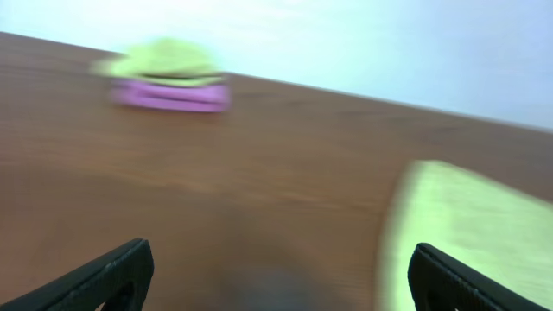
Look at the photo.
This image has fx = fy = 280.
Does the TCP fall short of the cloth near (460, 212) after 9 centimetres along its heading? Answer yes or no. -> Yes
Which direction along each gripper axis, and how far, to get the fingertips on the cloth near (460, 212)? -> Right 23.7 centimetres, then down 15.3 centimetres, then forward 22.3 centimetres
